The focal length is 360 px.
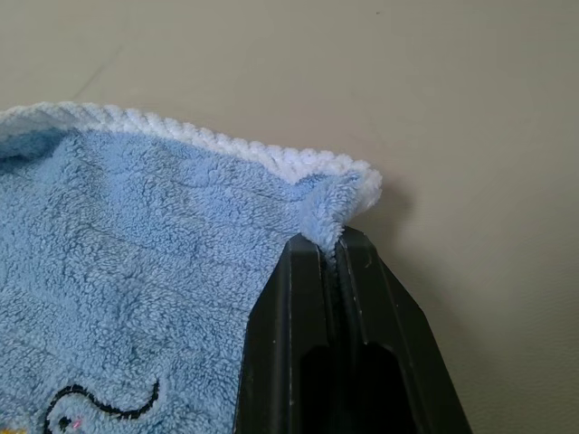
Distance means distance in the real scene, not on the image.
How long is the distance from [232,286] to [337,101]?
0.253 ft

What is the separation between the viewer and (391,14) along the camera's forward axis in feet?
0.47

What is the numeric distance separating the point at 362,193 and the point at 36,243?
0.09m

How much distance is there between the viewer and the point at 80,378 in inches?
3.32

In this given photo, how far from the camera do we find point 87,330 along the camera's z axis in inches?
3.48

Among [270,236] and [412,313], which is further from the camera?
[270,236]

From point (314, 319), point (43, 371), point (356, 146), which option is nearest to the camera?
point (314, 319)

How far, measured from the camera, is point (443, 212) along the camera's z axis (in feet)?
0.35

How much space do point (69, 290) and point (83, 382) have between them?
0.02 metres

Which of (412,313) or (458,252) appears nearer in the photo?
(412,313)

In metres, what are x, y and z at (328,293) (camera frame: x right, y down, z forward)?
(0.009, 0.016, 0.072)

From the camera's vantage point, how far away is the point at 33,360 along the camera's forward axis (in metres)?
0.09

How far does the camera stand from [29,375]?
3.41 inches

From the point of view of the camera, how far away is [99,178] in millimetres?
111

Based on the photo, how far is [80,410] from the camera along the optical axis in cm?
8.1

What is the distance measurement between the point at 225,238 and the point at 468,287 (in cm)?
6.8

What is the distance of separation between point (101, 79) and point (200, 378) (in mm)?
134

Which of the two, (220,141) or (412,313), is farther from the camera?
(220,141)

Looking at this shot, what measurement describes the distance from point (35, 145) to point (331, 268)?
0.350 feet

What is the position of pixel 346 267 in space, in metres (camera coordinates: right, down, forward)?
(0.012, 0.010, 0.072)

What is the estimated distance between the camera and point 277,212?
0.10m

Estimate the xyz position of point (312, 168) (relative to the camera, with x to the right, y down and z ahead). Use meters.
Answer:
(0.008, -0.014, 0.102)

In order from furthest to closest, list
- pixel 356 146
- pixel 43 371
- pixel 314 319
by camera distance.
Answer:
pixel 356 146, pixel 43 371, pixel 314 319
